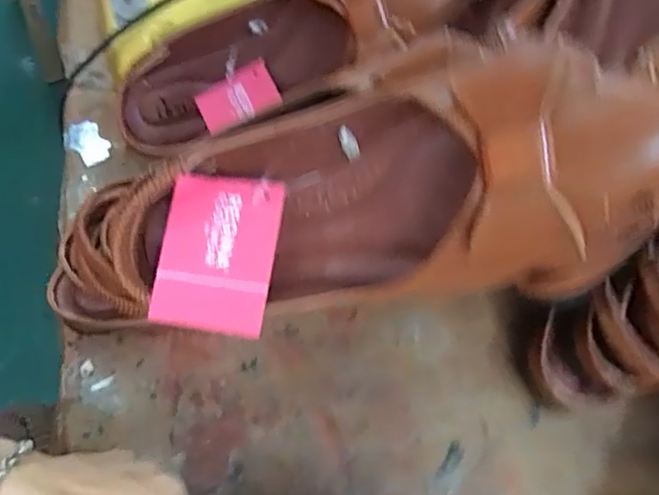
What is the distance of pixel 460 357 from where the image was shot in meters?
0.467

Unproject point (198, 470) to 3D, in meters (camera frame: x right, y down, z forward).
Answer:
(-0.084, 0.144, 0.409)

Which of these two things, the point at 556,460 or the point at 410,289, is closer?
the point at 410,289

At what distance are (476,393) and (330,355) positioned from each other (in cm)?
10.1

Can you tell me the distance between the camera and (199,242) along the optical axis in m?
0.312

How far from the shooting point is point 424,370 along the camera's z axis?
45.7 cm

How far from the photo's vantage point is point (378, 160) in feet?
1.013

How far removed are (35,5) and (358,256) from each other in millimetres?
1224

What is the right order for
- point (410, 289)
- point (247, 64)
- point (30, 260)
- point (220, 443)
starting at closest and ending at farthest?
1. point (410, 289)
2. point (220, 443)
3. point (247, 64)
4. point (30, 260)

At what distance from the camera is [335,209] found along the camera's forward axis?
0.322 meters

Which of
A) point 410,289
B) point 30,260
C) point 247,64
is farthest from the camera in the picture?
point 30,260

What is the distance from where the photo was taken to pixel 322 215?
324 millimetres

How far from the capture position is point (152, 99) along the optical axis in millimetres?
494

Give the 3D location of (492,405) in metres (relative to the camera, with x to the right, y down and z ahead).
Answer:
(0.107, 0.107, 0.459)

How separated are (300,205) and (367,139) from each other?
47 mm

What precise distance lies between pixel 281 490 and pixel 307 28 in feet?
0.993

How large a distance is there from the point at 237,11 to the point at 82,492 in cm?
31.8

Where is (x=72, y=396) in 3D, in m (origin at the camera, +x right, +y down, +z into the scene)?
(-0.173, 0.101, 0.418)

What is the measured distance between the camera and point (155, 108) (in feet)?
1.622

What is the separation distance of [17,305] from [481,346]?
96.5 cm

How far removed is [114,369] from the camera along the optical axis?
42.9cm

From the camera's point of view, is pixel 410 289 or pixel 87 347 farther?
pixel 87 347

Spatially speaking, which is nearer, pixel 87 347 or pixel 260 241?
pixel 260 241
